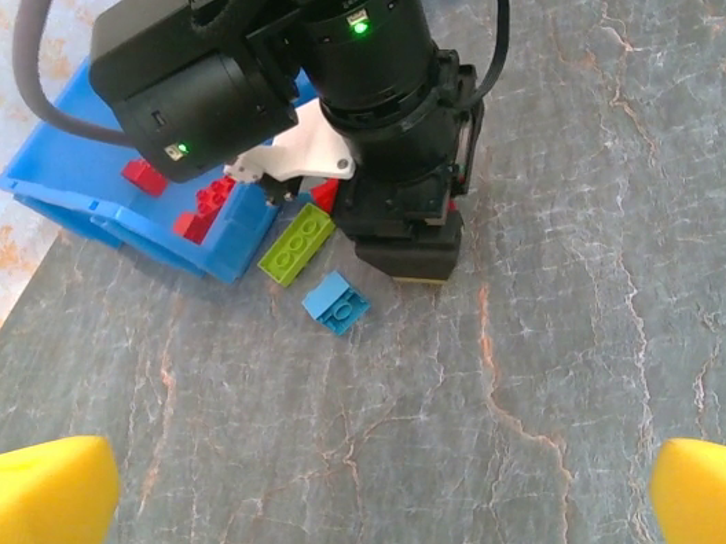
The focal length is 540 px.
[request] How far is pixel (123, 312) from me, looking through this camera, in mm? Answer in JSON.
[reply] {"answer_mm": 496}
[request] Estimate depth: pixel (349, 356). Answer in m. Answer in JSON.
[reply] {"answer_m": 0.362}
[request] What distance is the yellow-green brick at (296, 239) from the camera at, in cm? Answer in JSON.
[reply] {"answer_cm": 41.8}
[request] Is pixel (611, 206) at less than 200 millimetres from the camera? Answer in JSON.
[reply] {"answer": false}
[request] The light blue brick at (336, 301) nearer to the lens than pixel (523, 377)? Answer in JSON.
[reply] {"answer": false}
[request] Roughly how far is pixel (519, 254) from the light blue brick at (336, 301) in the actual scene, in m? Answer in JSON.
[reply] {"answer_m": 0.121}
